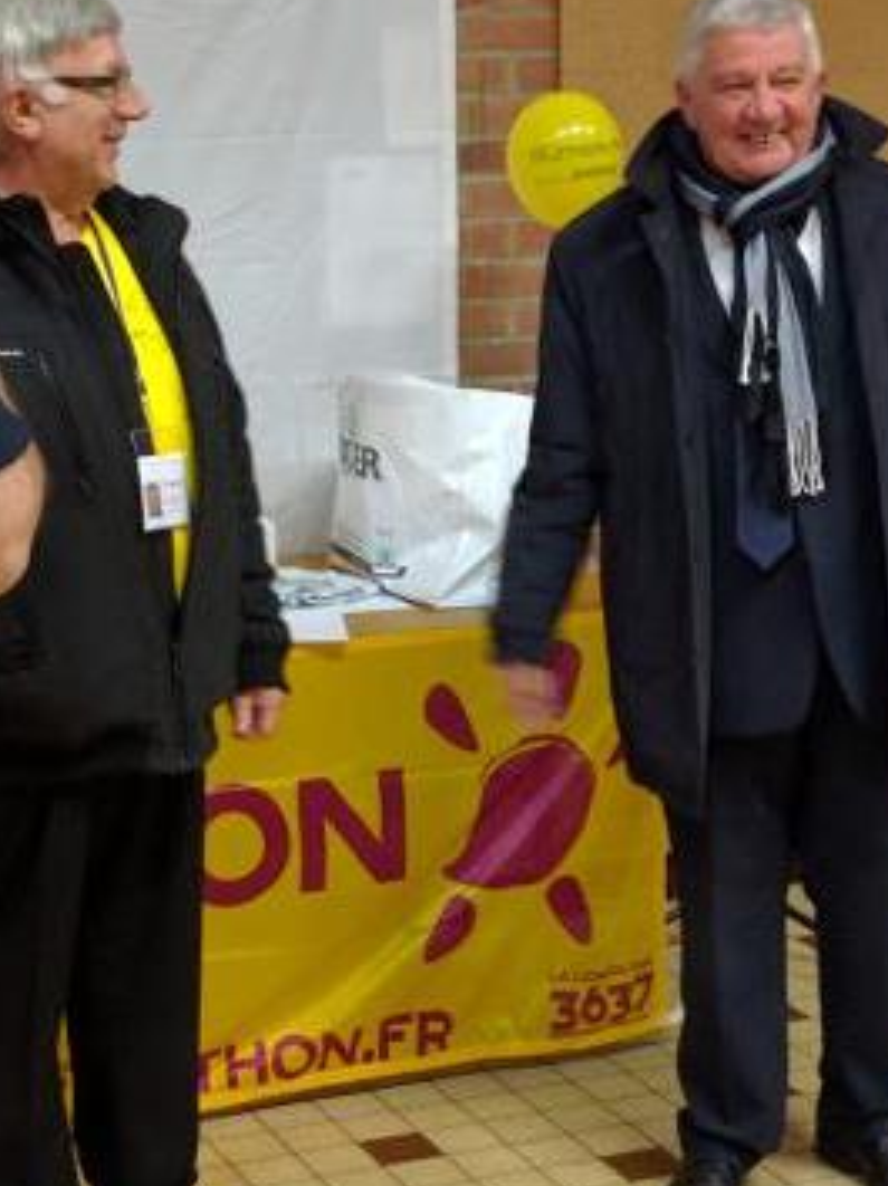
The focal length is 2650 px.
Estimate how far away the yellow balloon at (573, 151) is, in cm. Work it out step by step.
Opposite edges: (560, 89), (560, 230)
Real size ≈ 23.2 cm
Apparent size = 230 - 89 = 141 px
Distance = focal length * real size / apparent size = 2650 * 23.2 / 141 = 436.0 cm
